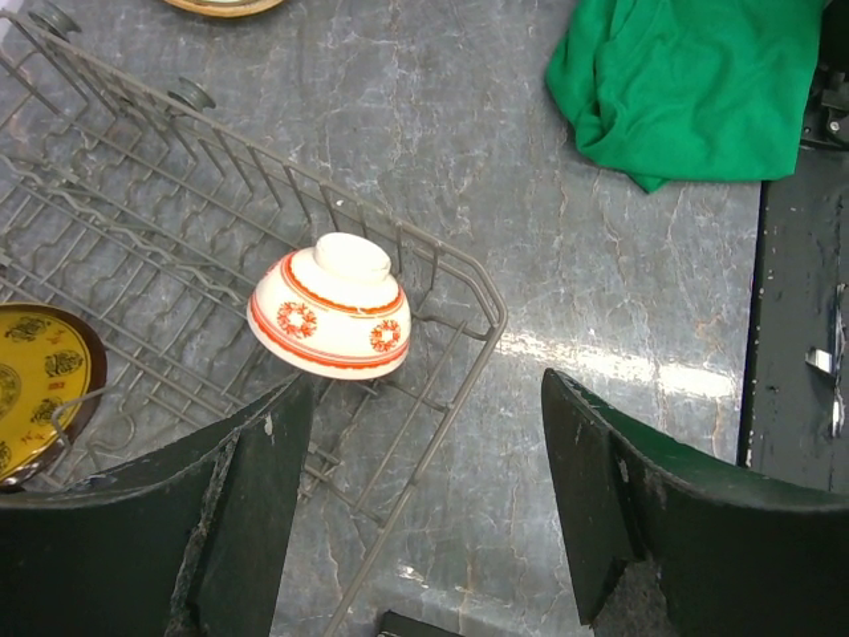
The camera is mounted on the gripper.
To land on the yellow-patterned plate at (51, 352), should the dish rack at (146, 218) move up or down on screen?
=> down
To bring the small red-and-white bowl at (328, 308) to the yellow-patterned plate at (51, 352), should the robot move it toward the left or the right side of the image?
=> left
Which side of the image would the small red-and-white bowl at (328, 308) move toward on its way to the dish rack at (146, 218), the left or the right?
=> left
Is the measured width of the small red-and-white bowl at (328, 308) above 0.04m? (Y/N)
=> Y
